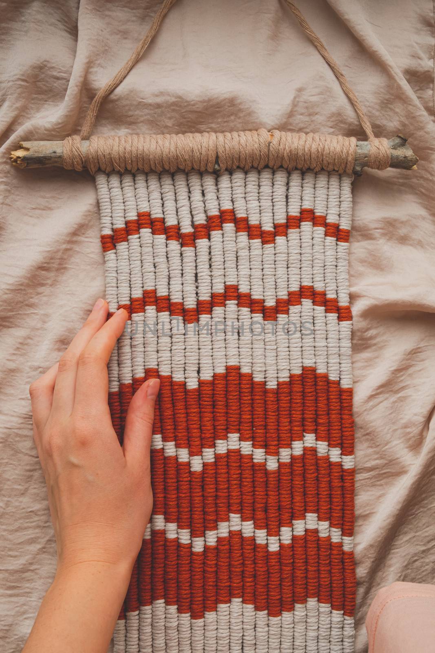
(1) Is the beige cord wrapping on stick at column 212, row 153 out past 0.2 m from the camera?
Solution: Yes.
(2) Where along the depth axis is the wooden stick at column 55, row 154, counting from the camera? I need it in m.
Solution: 0.429 m.
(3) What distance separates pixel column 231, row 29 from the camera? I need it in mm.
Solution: 455 mm.
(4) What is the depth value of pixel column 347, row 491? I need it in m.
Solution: 0.437 m.
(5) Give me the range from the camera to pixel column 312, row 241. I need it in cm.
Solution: 44.0 cm.
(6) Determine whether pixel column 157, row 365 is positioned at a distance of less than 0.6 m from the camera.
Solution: Yes.
